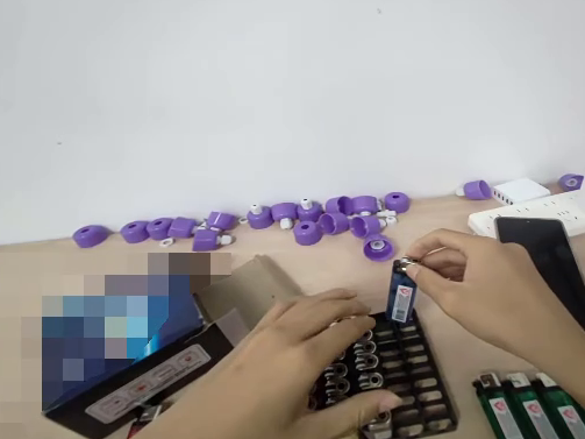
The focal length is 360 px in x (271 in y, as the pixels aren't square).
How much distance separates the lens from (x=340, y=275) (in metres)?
0.50

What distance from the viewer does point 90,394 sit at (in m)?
0.37

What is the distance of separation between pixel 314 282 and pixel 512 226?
260mm

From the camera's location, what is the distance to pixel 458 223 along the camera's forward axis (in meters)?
0.52

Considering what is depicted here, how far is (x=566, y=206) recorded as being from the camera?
45.0cm

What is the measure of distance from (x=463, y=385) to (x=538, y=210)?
0.28 m

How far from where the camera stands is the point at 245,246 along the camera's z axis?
56.1 cm

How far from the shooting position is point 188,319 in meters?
0.39

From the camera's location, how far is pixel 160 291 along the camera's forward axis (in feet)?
1.58

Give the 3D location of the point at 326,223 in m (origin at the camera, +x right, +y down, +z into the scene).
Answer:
(0.050, 0.006, 0.533)

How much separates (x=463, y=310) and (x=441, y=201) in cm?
36.0

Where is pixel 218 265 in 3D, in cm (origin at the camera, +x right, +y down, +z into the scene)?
(-9.0, 7.0, 53.1)

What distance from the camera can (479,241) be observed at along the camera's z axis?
0.25 meters

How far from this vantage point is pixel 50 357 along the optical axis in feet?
1.31

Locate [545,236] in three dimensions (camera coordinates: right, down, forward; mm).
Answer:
(298, 30, 407)

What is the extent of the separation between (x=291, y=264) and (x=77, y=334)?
0.742 feet
